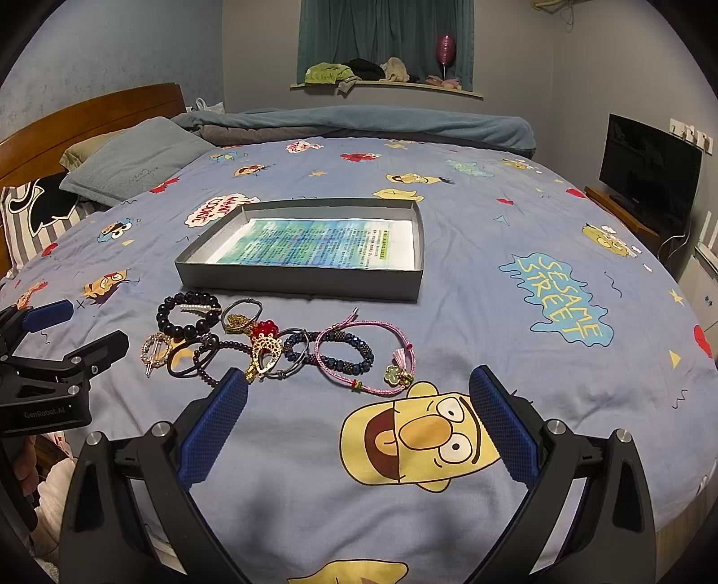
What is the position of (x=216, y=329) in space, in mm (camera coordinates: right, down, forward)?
(-141, 36, 253)

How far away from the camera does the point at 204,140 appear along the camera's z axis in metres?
1.068

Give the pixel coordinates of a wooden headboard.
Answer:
(89, 117)

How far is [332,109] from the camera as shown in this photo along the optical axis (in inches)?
42.00

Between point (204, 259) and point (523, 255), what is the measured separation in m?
0.448

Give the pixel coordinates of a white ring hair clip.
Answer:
(155,349)

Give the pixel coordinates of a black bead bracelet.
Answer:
(177, 331)

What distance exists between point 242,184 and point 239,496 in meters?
0.687

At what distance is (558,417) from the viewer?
163 mm

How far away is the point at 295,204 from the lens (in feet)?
1.386

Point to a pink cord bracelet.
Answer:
[360,347]

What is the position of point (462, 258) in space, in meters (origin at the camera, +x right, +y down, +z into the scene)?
(0.135, -0.044, 0.326)

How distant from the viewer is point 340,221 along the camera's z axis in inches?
16.55

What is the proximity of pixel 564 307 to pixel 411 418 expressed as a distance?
8.97 inches

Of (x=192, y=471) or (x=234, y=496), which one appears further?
(x=234, y=496)

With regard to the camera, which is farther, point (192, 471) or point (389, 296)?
point (389, 296)

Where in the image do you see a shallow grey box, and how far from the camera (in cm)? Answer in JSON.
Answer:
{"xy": [297, 284], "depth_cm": 27.5}

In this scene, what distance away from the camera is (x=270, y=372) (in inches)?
8.20

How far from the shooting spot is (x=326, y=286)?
27.2 cm

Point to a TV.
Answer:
(646, 165)

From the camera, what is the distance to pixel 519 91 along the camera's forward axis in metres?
1.562

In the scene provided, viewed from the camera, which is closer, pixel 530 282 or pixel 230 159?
pixel 530 282

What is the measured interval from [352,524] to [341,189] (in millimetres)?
556
